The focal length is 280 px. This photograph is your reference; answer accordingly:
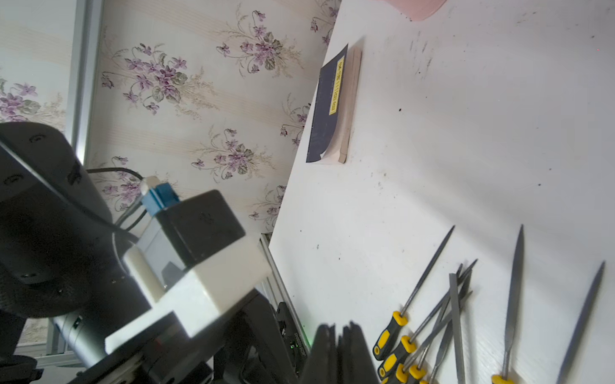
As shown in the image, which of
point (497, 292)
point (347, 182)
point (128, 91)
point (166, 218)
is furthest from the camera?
point (128, 91)

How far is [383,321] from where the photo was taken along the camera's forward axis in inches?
13.75

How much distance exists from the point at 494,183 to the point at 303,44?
0.504 meters

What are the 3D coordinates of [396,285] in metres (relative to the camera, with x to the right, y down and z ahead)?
(0.108, 0.103, 0.337)

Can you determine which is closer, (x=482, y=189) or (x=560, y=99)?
(x=560, y=99)

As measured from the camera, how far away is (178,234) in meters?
0.114

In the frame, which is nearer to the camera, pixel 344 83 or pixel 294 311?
pixel 344 83

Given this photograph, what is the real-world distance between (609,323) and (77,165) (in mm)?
335

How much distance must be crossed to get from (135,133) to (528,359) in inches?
26.08

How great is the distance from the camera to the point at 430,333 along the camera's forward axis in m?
0.290

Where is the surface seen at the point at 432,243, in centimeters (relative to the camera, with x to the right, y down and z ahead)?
(13.5, 5.1, 29.8)

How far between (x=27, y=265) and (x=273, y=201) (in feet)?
1.859

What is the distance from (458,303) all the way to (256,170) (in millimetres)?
526

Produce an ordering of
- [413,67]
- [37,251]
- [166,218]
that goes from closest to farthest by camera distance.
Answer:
[166,218], [37,251], [413,67]

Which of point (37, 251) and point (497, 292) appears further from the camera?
point (497, 292)

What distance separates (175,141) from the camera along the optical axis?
2.002 ft

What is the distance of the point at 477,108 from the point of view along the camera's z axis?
267mm

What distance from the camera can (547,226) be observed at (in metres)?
0.206

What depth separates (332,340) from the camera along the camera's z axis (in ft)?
0.286

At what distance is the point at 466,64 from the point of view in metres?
0.283

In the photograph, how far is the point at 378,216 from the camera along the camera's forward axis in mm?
377

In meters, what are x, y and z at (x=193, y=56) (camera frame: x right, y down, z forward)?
(-0.217, -0.245, 0.560)

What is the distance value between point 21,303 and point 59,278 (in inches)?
1.04
